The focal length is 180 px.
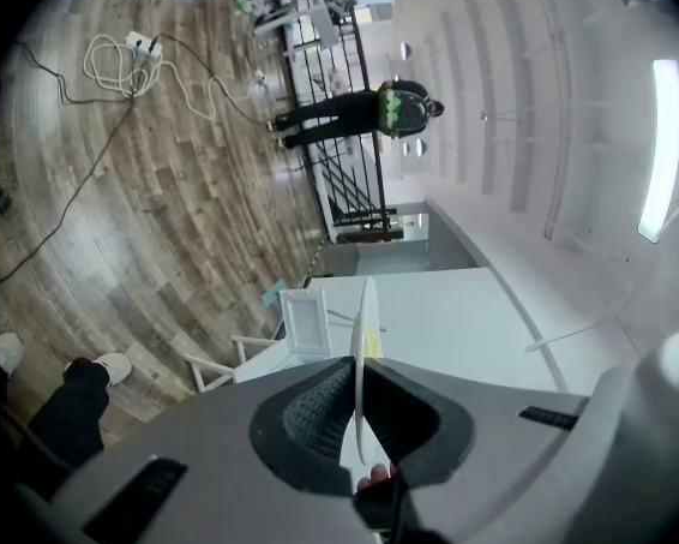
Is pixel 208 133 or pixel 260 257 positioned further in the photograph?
pixel 260 257

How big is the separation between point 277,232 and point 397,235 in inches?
75.79

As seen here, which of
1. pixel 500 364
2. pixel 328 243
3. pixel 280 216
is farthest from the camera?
pixel 328 243

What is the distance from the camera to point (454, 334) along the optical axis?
1.161 metres

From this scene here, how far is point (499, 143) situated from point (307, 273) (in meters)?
4.603

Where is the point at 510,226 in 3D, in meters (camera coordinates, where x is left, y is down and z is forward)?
(-2.680, -0.724, 2.118)

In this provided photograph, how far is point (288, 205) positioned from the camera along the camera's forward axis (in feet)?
6.341

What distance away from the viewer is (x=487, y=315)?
1192mm

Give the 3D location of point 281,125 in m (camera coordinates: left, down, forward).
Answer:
(0.612, -1.473, 1.506)

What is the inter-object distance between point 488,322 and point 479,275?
0.621 metres

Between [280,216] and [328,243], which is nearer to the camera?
[280,216]

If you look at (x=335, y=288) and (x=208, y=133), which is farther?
(x=335, y=288)

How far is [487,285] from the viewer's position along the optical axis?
4.716 feet

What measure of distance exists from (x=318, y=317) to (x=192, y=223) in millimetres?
888

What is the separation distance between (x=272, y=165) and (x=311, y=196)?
0.969 m

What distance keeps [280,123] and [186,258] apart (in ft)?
5.163

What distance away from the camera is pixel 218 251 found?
41.83 inches

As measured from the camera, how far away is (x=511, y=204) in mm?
2465

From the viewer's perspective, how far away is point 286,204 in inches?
73.98

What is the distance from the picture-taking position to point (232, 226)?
1.174m

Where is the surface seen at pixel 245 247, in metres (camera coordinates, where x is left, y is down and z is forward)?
(0.716, -0.180, 1.302)

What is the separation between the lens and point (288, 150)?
189.5 centimetres

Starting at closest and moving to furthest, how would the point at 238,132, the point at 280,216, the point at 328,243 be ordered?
the point at 238,132 < the point at 280,216 < the point at 328,243
